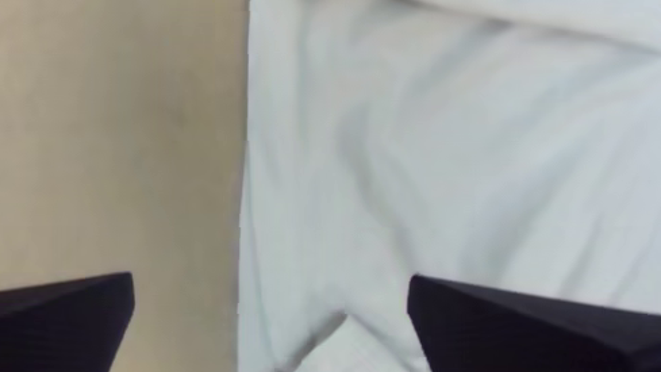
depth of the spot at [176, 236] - 20.4 cm
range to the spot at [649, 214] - 27.6 cm
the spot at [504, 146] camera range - 23.2 cm
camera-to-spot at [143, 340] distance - 21.2 cm
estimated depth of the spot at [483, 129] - 22.6 cm
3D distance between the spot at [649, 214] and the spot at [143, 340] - 33.2 cm
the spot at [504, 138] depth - 23.1 cm
